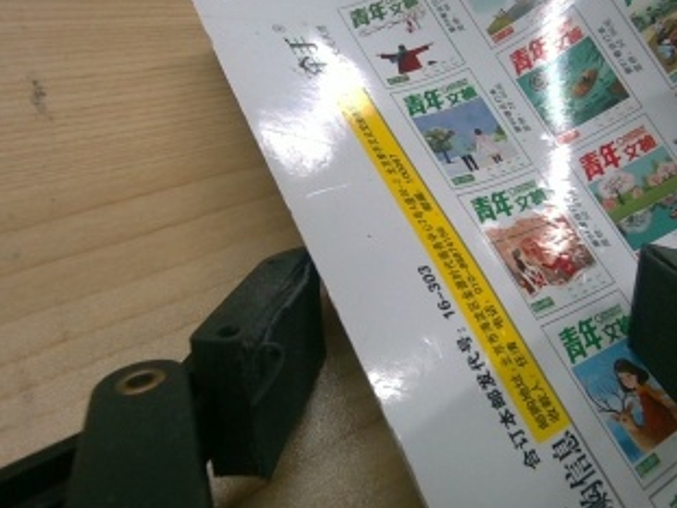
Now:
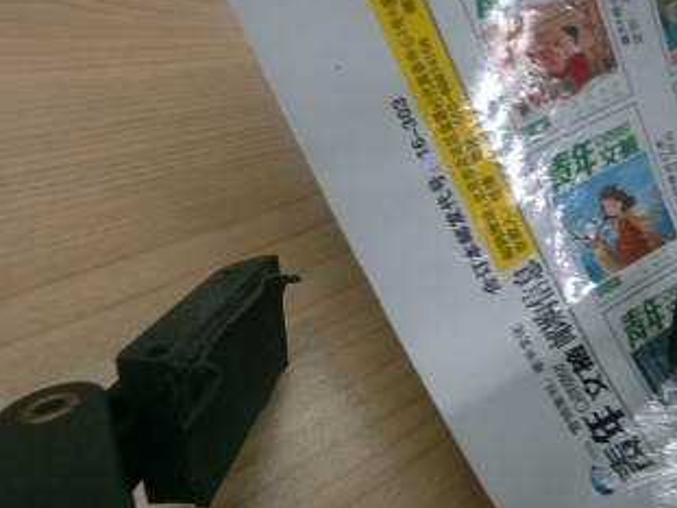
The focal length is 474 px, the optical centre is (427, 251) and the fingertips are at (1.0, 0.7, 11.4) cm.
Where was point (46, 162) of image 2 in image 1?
[90, 100]
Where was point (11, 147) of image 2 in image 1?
[58, 85]
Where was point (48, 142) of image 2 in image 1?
[92, 83]
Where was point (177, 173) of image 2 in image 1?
[211, 116]
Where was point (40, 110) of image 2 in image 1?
[84, 53]
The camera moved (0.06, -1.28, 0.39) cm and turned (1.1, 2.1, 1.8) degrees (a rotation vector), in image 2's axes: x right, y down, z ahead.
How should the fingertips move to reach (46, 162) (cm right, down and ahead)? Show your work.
In image 1: (90, 100)
Lens distortion: small
With the camera's turn undone = (90, 100) rotated by (-1.1, -2.1, -1.8) degrees = (61, 117)
Parallax in y = 117 - 162 = -45 px
Pixels from centre = 117 - 251 = -134 px
Depth = (focal length · move down - pixels from centre · move ahead) / parallax = (474 · (-1.28) - (-134) · 0.39) / (-45) = (-606.72 - (-52.26)) / (-45) = -554.46 / (-45) = 12.3 cm
Right of the camera = (x - centre x) · depth / focal length = (46 - 427) · 12.3 / 474 = -9.9 cm
Down from the camera = (y - centre y) · depth / focal length = (162 - 251) · 12.3 / 474 = -2.3 cm
From the fingertips = (right, down, depth) - fingertips = (-9.9, -2.3, 12.3) - (1.0, 0.7, 11.4) = (-10.9, -3.0, 0.9) cm
Between the fingers? no
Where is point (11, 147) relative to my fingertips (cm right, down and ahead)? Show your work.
In image 1: (58, 85)
Lens distortion: small
With the camera's turn undone = (58, 85) rotated by (-1.1, -2.1, -1.8) degrees = (27, 103)
Parallax in y = 103 - 147 = -44 px
Pixels from centre = 103 - 251 = -148 px
Depth = (focal length · move down - pixels from centre · move ahead) / parallax = (474 · (-1.28) - (-148) · 0.39) / (-44) = (-606.72 - (-57.72)) / (-44) = -549 / (-44) = 12.5 cm
Right of the camera = (x - centre x) · depth / focal length = (11 - 427) · 12.5 / 474 = -11.0 cm
Down from the camera = (y - centre y) · depth / focal length = (147 - 251) · 12.5 / 474 = -2.7 cm
From the fingertips = (right, down, depth) - fingertips = (-11.0, -2.7, 12.5) - (1.0, 0.7, 11.4) = (-12.0, -3.4, 1.1) cm
Between the fingers? no
